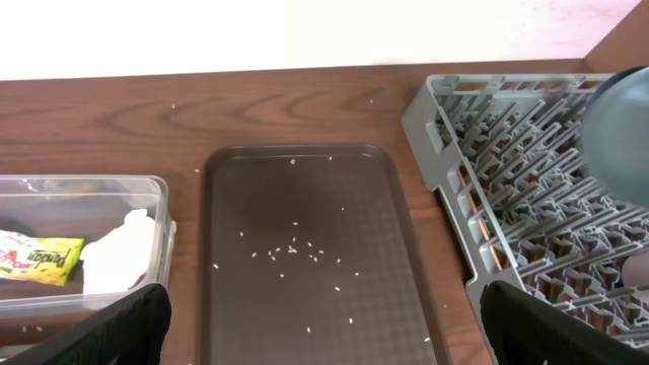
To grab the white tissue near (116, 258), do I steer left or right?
To grasp the white tissue near (116, 258), the jaws have to slide left.
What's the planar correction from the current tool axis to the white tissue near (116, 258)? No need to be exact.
The in-plane displacement from the gripper axis to the white tissue near (116, 258) amounts to 25 centimetres left and 17 centimetres down.
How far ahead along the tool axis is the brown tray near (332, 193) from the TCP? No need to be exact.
Measured along the approach axis, the fingertips are short of the brown tray by 38 centimetres.
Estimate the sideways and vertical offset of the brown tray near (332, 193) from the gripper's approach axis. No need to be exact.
The sideways and vertical offset from the gripper's axis to the brown tray near (332, 193) is 1 centimetre right and 16 centimetres down.
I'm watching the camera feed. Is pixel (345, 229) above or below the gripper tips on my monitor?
In the image, pixel (345, 229) is above the gripper tips.
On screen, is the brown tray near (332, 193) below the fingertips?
No.
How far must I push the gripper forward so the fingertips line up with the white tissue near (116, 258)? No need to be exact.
Along the tool axis, the white tissue near (116, 258) sits beyond the tool tip by 23 centimetres.
